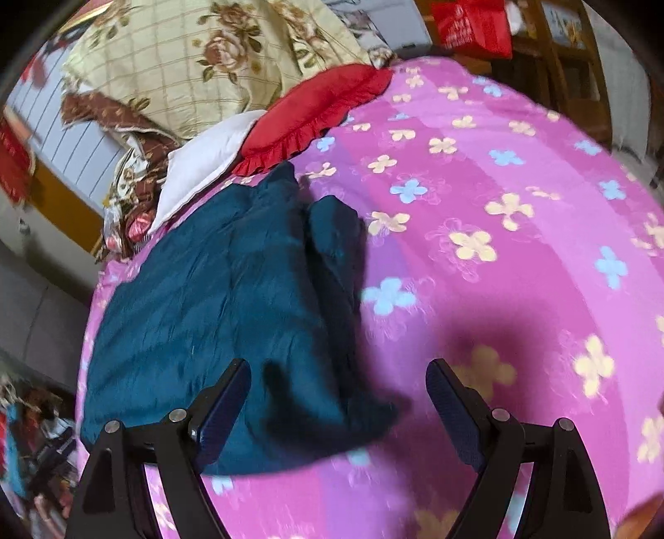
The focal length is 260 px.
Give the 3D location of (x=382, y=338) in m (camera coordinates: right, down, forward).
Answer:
(0.036, 0.033, 0.189)

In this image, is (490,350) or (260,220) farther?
(260,220)

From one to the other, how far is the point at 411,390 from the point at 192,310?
17.5 centimetres

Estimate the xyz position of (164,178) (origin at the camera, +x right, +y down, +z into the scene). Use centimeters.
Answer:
(-60.6, -41.6, 70.1)

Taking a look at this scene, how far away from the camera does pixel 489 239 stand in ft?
0.606

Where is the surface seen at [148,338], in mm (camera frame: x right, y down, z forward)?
(-174, 41, 192)

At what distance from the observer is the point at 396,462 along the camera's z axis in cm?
14.0

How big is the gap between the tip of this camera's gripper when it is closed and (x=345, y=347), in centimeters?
4.3

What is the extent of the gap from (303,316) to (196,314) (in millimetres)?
95

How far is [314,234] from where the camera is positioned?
0.199 meters

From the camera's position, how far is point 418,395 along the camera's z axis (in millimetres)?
157

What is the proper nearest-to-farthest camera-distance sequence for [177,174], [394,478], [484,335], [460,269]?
[394,478] < [484,335] < [460,269] < [177,174]

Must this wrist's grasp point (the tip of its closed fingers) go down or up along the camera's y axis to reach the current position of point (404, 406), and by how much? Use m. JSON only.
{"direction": "down", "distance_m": 0.040}

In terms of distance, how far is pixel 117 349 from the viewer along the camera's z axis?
204mm

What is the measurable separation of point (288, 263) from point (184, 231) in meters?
0.220

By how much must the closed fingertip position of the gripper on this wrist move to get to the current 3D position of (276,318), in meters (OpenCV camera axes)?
(-0.035, -0.023, 0.017)

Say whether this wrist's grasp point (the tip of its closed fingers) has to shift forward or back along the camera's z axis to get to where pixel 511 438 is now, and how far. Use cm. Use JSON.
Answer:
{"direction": "back", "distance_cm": 7.5}

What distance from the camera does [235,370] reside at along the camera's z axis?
0.317 ft

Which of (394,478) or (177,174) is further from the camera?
(177,174)

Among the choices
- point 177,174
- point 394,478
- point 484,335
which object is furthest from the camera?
point 177,174

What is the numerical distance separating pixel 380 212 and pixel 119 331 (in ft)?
1.086

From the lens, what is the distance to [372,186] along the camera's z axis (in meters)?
0.278

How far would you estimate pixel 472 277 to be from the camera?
177 mm

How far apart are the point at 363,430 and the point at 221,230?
0.216 m

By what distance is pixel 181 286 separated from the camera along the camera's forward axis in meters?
0.208

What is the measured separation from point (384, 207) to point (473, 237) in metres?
0.099
